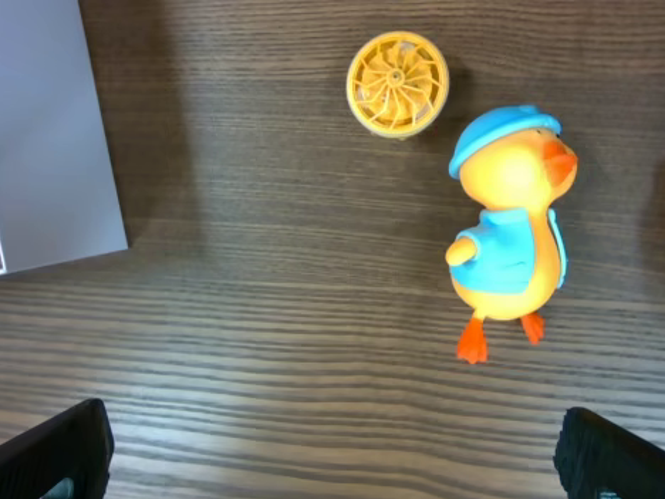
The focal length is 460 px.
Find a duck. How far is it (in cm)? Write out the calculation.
Pixel: (512, 165)
Opposite edges: (506, 320), (516, 107)
Size in pixels = √((516 − 506)² + (320 − 107)²) = 213 px
Physical size ≈ 10.0 cm
Distance = focal length × physical size / size in pixels = 460 × 10.0 / 213 = 21.6 cm
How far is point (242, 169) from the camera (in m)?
0.28
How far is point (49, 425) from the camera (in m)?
0.08
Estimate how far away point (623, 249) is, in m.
0.25
